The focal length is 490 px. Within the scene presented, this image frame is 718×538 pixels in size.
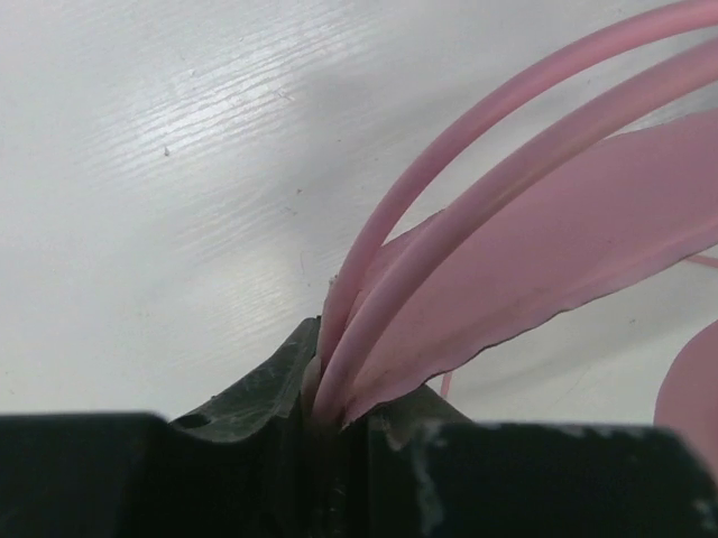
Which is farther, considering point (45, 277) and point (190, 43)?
point (45, 277)

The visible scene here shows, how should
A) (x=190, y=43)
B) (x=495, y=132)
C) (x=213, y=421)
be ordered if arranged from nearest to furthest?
(x=213, y=421) < (x=190, y=43) < (x=495, y=132)

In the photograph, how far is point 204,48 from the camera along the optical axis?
232 millimetres

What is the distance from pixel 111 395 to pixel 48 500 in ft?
0.97

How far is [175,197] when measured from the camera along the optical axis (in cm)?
25.5

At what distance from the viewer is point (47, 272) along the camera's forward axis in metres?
0.26

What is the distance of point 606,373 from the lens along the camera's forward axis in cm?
31.3

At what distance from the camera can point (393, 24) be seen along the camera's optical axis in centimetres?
23.4

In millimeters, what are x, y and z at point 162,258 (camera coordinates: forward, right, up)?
(265, -107, 6)

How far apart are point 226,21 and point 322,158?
0.08m

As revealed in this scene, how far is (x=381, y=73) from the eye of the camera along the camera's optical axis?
241 mm

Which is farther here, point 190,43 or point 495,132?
point 495,132

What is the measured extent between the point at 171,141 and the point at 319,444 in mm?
199

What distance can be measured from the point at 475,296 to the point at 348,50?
187mm

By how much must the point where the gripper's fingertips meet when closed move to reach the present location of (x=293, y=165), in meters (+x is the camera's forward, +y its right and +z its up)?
(0.104, -0.030, 0.072)

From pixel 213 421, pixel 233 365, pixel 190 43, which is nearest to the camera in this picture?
pixel 213 421

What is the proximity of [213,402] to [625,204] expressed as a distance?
80 millimetres

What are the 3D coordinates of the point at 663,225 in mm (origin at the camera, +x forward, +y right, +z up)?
(80, 51, 7)

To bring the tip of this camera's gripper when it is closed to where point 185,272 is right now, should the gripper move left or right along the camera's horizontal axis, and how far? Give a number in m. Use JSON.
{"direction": "left", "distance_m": 0.092}

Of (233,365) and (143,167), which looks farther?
(233,365)

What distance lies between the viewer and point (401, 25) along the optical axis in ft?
0.77

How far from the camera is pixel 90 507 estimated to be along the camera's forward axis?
31 millimetres

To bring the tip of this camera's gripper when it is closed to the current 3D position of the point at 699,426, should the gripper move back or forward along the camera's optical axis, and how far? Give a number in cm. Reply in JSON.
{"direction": "forward", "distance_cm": 1.9}

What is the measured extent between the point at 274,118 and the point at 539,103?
13.7 centimetres

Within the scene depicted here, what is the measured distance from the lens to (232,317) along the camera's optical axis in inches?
11.01

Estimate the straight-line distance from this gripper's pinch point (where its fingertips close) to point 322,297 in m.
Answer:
0.13

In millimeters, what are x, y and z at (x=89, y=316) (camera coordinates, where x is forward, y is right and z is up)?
(273, -152, -27)
